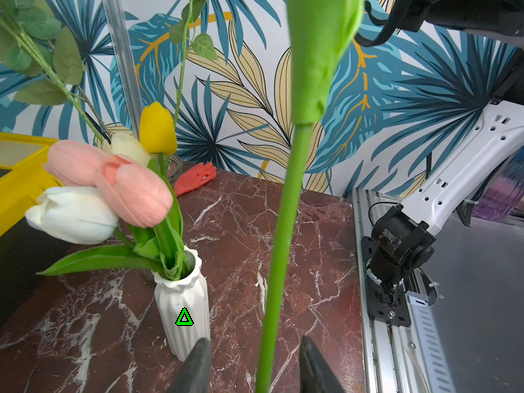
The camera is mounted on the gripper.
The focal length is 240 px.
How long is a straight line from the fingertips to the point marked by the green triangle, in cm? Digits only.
20.5
